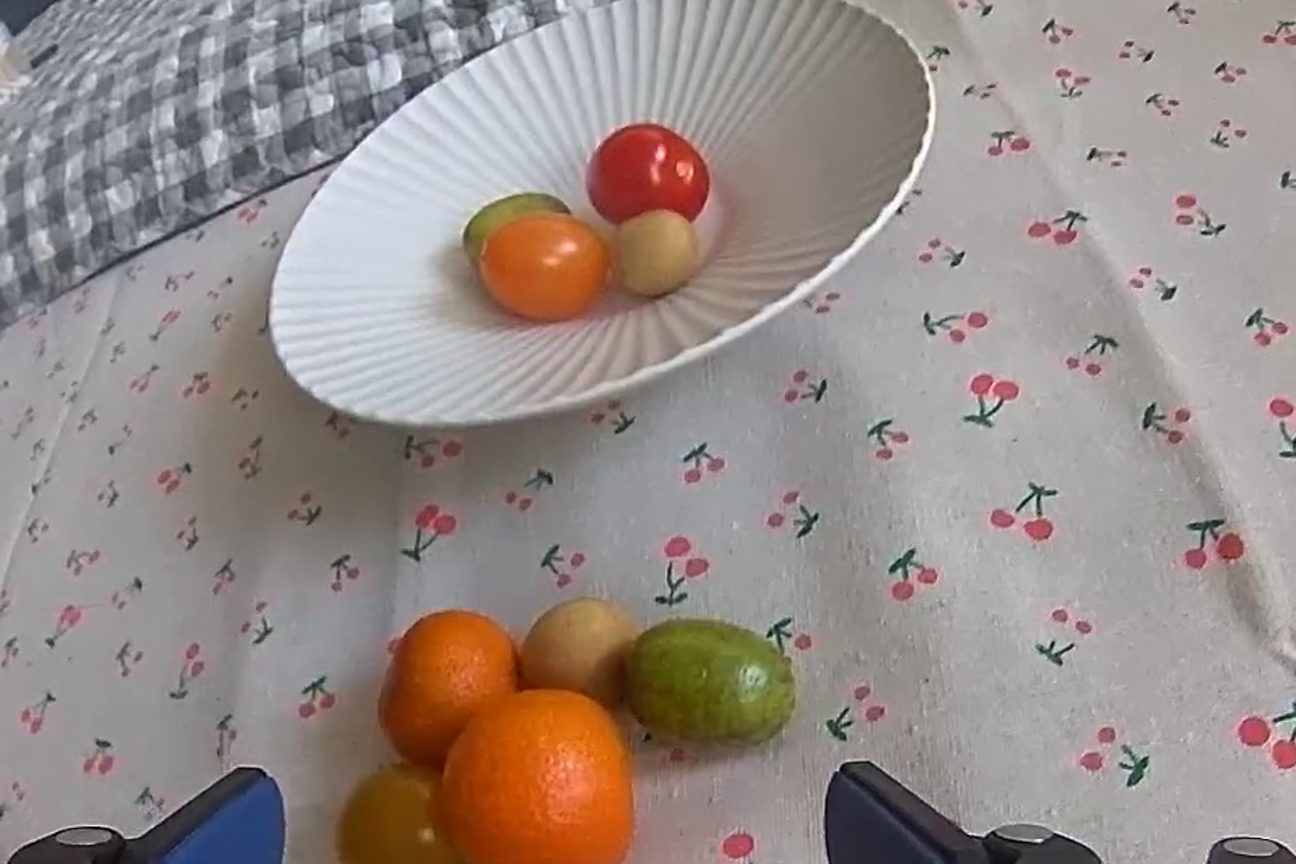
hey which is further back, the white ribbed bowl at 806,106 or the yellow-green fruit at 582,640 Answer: The white ribbed bowl is the more distant one.
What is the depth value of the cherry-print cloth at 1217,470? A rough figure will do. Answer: Looks like 20 cm.
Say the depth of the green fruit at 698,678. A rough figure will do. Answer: It's about 20 cm away.
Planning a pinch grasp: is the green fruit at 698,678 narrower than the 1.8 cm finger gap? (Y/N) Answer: N.
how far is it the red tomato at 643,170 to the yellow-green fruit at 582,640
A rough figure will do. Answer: ~15 cm
